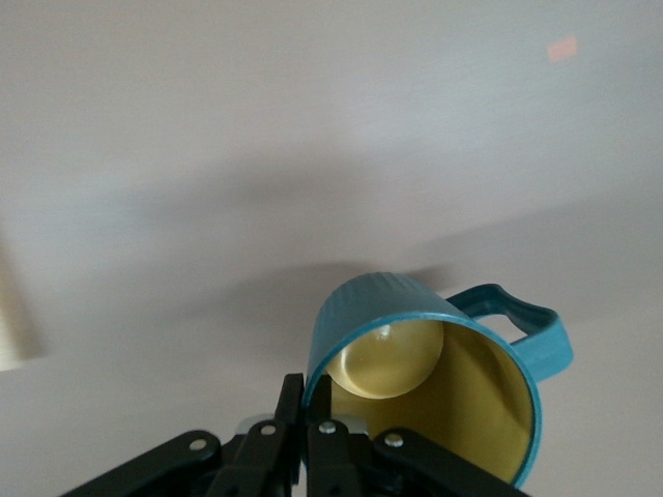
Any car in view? no
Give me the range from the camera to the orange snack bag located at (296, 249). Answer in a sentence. I don't see the orange snack bag anywhere in the frame.
Tell me how far into the scene the spot at (496, 245) sits, measured from the camera. Answer in a sentence. The depth is 266 millimeters.
From this vantage point, how far off is the cup located at (436, 373)? Tell me briefly. Around 213 millimeters.
